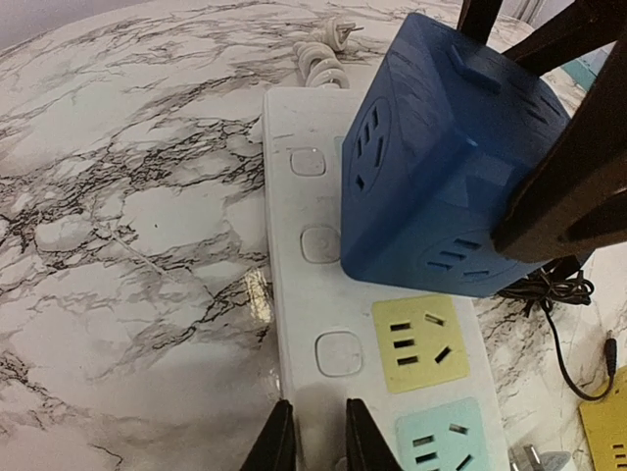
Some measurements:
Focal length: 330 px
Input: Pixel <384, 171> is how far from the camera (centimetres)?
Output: Close to 9.2 centimetres.
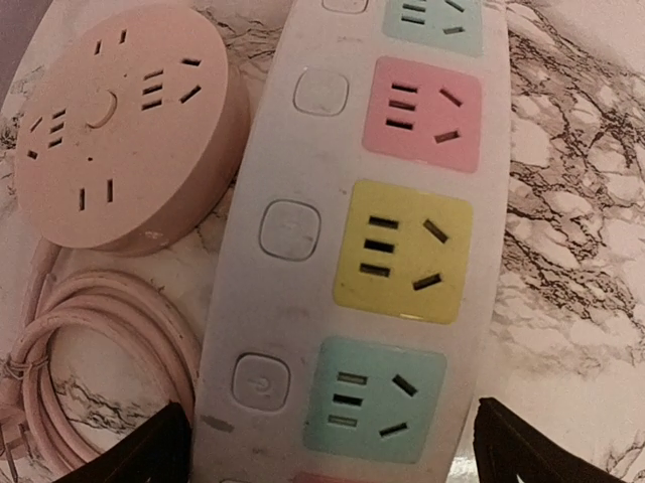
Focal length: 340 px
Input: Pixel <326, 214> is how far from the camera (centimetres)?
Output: Close to 8.9 centimetres.
